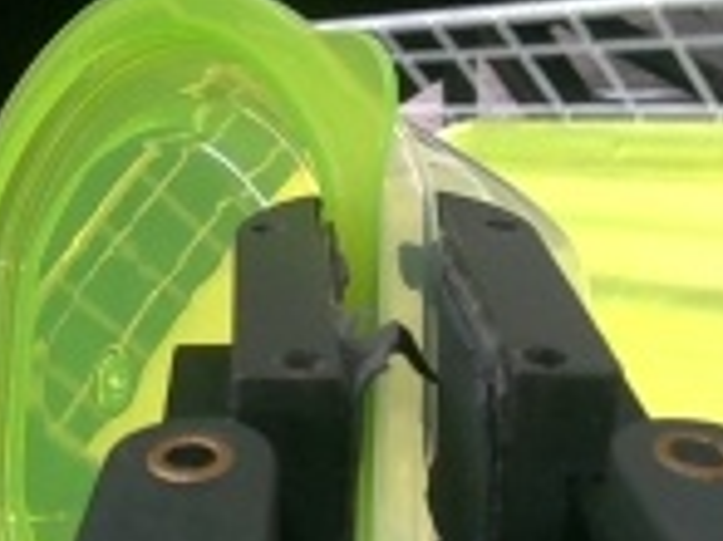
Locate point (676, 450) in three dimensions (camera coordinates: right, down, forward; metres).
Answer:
(0.022, 0.013, 0.078)

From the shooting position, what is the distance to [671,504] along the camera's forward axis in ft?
0.230

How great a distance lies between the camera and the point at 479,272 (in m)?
0.096

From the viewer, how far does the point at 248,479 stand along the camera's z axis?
2.88 inches

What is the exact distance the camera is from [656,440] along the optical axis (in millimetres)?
78

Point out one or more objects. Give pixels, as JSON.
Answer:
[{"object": "round yellow-green plastic bowl", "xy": [81, 277]}]

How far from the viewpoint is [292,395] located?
0.082 metres

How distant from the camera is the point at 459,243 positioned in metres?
0.105

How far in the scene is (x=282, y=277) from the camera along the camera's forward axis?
0.324 ft

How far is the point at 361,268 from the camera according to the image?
4.64 inches

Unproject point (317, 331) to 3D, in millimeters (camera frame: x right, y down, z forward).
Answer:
(-4, 5, 88)

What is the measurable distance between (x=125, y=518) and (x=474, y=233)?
5.3cm
